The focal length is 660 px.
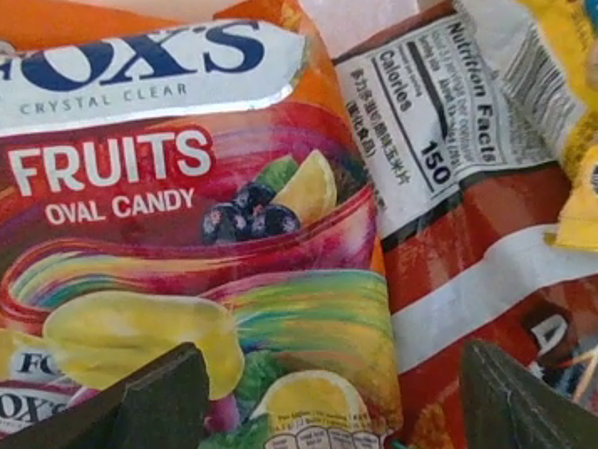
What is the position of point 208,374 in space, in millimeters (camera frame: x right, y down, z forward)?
(-22, 37, 164)

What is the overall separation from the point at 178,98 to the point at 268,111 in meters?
0.023

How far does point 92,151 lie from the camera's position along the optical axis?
6.68 inches

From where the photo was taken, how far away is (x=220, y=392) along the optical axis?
164mm

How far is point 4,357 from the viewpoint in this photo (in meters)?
0.168

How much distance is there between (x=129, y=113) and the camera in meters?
0.171

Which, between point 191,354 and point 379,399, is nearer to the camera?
point 191,354

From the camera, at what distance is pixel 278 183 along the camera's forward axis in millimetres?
169

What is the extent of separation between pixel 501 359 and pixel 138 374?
6.8 cm

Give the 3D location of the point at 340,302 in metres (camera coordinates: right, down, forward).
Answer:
(0.011, 0.020, 0.167)

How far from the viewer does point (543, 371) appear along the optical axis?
15.2cm

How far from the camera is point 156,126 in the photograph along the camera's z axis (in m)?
0.170

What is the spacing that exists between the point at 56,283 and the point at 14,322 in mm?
14

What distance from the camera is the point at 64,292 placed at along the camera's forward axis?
0.167 meters

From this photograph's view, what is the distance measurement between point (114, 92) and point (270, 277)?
0.061 meters

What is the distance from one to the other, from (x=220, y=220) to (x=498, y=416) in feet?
0.291

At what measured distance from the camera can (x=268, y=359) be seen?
0.545 feet

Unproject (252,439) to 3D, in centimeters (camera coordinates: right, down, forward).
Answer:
(-1.2, 5.4, 16.4)

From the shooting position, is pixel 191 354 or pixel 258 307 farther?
pixel 258 307
